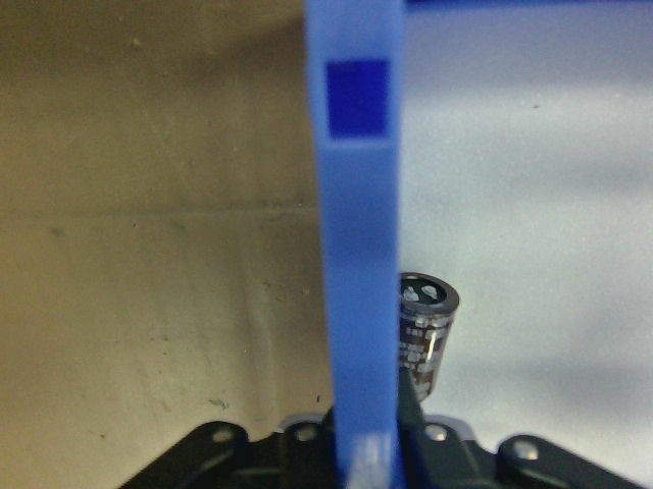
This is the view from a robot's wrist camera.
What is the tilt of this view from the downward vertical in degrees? 28°
